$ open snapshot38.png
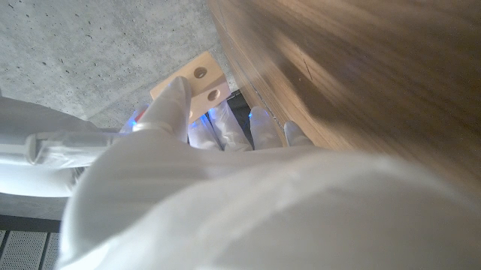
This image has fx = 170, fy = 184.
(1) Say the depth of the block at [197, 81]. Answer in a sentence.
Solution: The camera is separated from the block at [197, 81] by 13.1 cm.
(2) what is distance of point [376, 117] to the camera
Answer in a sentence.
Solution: The distance from the camera to point [376, 117] is 11.2 cm.
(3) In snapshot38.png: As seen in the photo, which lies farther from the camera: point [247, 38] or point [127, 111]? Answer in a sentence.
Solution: Comparing how far point [247, 38] and point [127, 111] are from the camera, the farther is point [127, 111].
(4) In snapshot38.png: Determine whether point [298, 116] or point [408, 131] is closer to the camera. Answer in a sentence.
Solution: Of point [298, 116] and point [408, 131], the shallower in depth is point [408, 131].
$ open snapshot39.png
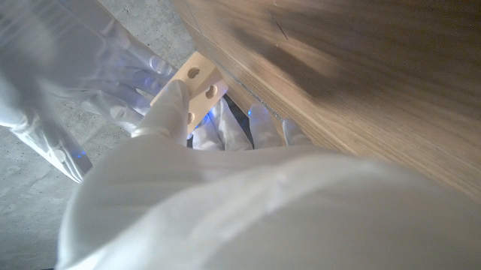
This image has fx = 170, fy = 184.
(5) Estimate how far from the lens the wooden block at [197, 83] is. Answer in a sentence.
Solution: From the lens, the wooden block at [197, 83] is about 13.7 cm away.
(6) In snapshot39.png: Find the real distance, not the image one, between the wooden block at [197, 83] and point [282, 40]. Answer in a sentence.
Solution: Going straight from the wooden block at [197, 83] to point [282, 40] covers 11.4 cm.
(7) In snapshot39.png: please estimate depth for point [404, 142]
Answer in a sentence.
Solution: In camera coordinates, point [404, 142] has a depth of 13.4 cm.
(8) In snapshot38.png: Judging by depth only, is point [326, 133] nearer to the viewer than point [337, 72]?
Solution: no
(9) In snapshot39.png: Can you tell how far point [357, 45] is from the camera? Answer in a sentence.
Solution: From where the picture was taken, point [357, 45] is about 11.8 cm away.
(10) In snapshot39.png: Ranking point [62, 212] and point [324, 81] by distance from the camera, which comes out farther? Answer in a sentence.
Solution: Between point [62, 212] and point [324, 81], the object deeper in the scene is point [62, 212].
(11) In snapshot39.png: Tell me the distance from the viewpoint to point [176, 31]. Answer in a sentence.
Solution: The range from the camera to point [176, 31] is 65.7 cm.
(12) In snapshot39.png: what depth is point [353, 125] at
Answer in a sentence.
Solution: Point [353, 125] sits 17.3 cm from the camera.
